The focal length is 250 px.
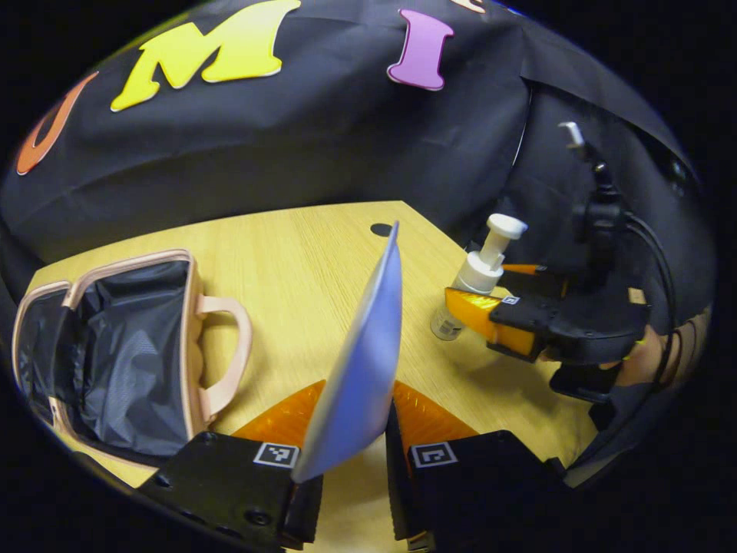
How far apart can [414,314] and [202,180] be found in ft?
1.527

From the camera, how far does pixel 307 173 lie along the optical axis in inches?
18.02

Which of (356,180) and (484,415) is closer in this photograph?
(484,415)

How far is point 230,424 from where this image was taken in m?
0.173

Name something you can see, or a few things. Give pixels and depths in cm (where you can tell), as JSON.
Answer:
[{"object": "pump bottle", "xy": [478, 272], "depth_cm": 23.8}, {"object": "pink suitcase", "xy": [125, 354]}, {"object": "wooden table", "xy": [301, 254], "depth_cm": 39.3}, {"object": "pale blue tube", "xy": [367, 346]}]

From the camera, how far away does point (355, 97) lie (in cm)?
36.3

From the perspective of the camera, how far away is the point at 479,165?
0.566 metres

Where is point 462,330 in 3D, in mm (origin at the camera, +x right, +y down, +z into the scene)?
(135, 87, 326)

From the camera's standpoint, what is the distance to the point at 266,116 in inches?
12.76

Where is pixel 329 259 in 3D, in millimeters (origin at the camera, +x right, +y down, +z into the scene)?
(-63, -31, 395)

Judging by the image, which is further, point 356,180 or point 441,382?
point 356,180

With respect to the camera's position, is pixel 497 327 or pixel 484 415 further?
pixel 484 415

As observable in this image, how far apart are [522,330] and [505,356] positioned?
7.02 inches

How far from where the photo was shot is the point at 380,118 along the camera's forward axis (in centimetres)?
42.5

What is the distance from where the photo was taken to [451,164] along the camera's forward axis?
1.879ft

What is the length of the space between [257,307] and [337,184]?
1.189 ft

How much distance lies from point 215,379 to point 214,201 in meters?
0.385

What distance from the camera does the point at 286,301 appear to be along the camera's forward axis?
314 millimetres
